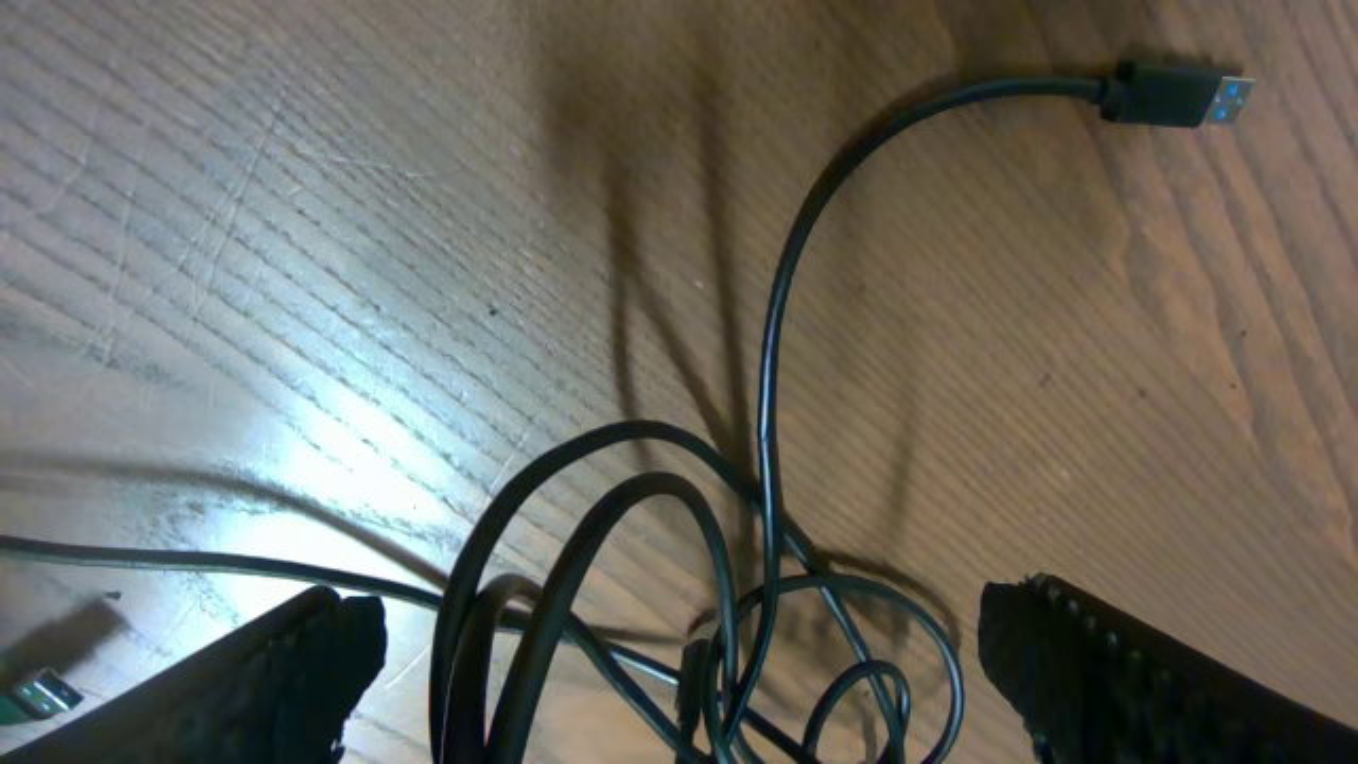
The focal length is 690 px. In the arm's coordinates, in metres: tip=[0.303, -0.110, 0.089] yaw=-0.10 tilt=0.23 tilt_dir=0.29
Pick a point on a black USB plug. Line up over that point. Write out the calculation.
Black USB plug: pixel (1172, 96)
Going straight down, the gripper lands at: (601, 376)
Offset right in the image ≈ 0.156 m
Offset up in the image ≈ 0.073 m
Image right, in the arm's axes = (cos(yaw), sin(yaw)) = (cos(-0.10), sin(-0.10)) = (0.995, -0.100)
Image up, in the arm's axes = (-sin(yaw), cos(yaw)) = (0.100, 0.995)
Move = offset right · image right + offset up · image up = 0.156 · (0.995, -0.100) + 0.073 · (0.100, 0.995) = (0.163, 0.057) m
New position = tip + move = (0.303, -0.110) + (0.163, 0.057) = (0.466, -0.053) m
Distance to move = √(0.163² + 0.057²) = 0.173 m
Lined up before the move (within 0.02 m)? 0.173 ≥ 0.02, so no
